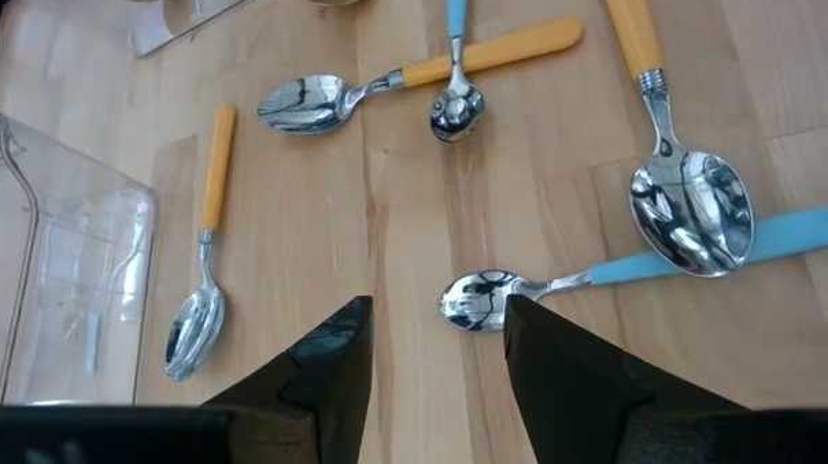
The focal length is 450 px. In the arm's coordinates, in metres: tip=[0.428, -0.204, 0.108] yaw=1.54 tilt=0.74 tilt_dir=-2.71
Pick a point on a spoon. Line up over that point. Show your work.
Spoon: pixel (688, 197)
Spot straight below the gripper: (504, 349)
Gap right in the image ≈ 0.079 m
Gap up in the image ≈ 0.054 m
Image right, in the arm's axes = (cos(yaw), sin(yaw)) = (cos(1.54), sin(1.54)) = (0.031, 1.000)
Image up, in the arm's axes = (-sin(yaw), cos(yaw)) = (-1.000, 0.031)
Move = gap right * image right + gap up * image up = 0.079 * (0.031, 1.000) + 0.054 * (-1.000, 0.031) = (-0.052, 0.081) m
Goal = tip + move = (0.428, -0.204) + (-0.052, 0.081) = (0.376, -0.123) m
Length of the move = sqrt((-0.052)^2 + 0.081^2) = 0.096 m
Lined up already (within 0.02 m)? 0.096 >= 0.02, so no
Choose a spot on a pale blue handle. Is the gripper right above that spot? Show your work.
Pale blue handle: pixel (790, 233)
Spot straight below the gripper: (504, 349)
Gap right in the image ≈ 0.112 m
Gap up in the image ≈ 0.038 m
Image right, in the arm's axes = (cos(yaw), sin(yaw)) = (cos(1.54), sin(1.54)) = (0.031, 1.000)
Image up, in the arm's axes = (-sin(yaw), cos(yaw)) = (-1.000, 0.031)
Move = gap right * image right + gap up * image up = 0.112 * (0.031, 1.000) + 0.038 * (-1.000, 0.031) = (-0.035, 0.113) m
Goal = tip + move = (0.428, -0.204) + (-0.035, 0.113) = (0.393, -0.091) m
Length of the move = sqrt((-0.035)^2 + 0.113^2) = 0.118 m
Lined up (within 0.02 m)? 0.118 >= 0.02, so no
